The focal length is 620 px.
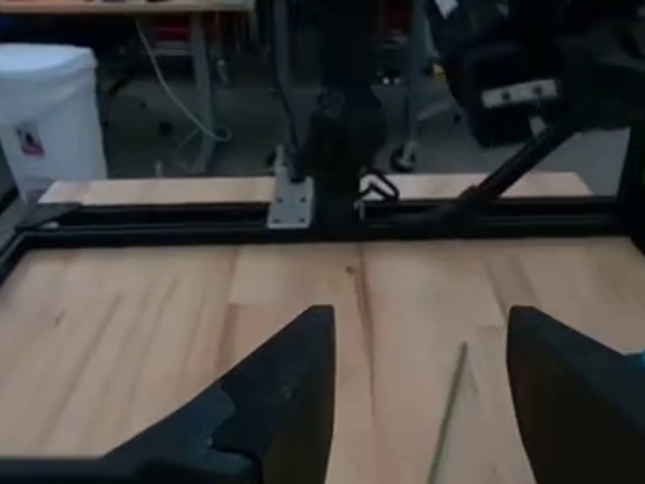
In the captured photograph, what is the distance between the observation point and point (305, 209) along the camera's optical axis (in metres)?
0.779

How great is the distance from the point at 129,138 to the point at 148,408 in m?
2.958

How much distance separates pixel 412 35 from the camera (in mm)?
3238

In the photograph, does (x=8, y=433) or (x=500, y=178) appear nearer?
(x=8, y=433)

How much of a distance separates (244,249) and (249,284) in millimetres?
72

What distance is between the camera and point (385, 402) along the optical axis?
52.8cm

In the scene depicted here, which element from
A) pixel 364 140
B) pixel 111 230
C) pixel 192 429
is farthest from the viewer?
pixel 111 230

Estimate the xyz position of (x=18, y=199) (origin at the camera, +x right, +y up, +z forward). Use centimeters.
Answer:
(-134.0, 18.8, 284.9)

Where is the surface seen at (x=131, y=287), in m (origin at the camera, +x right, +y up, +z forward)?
(-0.205, -0.049, 0.690)

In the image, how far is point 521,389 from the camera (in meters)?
0.097

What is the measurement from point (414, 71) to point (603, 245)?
2.764 meters

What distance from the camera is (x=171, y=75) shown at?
11.768ft

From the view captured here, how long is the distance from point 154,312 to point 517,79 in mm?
436

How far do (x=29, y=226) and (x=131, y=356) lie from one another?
28.3 centimetres

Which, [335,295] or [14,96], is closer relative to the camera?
[335,295]

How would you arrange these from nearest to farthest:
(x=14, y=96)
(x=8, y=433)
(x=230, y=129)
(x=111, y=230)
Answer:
1. (x=8, y=433)
2. (x=111, y=230)
3. (x=14, y=96)
4. (x=230, y=129)

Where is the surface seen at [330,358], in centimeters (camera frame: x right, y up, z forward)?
(0.1, -1.7, 9.2)

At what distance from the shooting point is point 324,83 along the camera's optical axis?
2.186 feet

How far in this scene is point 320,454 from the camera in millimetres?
90

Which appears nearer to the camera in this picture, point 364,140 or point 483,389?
point 483,389

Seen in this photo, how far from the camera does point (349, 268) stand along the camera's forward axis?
27.91 inches

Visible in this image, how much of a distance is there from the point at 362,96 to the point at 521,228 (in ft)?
0.857

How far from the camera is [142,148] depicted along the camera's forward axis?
10.490 ft
